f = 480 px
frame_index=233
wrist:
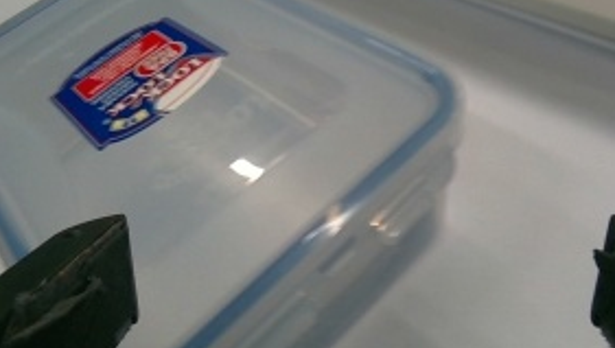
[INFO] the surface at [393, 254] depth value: 18.0 centimetres
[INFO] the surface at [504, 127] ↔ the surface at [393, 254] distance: 7.8 centimetres
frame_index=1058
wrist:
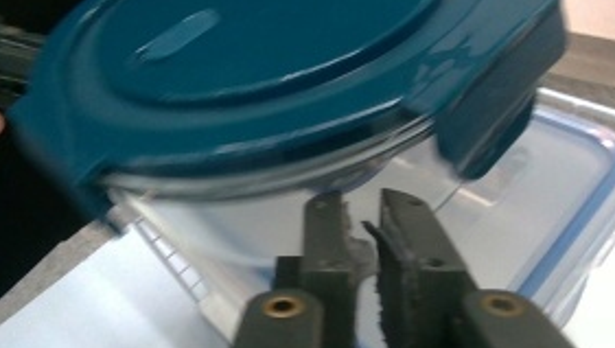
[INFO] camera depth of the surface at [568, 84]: 154.0 centimetres
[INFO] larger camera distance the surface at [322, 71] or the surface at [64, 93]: the surface at [64, 93]
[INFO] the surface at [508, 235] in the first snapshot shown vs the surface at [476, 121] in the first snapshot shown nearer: the surface at [508, 235] in the first snapshot shown
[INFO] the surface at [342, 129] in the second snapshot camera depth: 12.5 centimetres
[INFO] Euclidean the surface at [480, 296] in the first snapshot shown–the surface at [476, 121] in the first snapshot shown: 8.3 centimetres
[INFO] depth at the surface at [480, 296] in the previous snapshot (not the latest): 16.3 centimetres
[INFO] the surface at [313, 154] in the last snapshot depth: 12.8 centimetres
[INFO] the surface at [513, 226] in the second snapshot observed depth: 14.9 centimetres
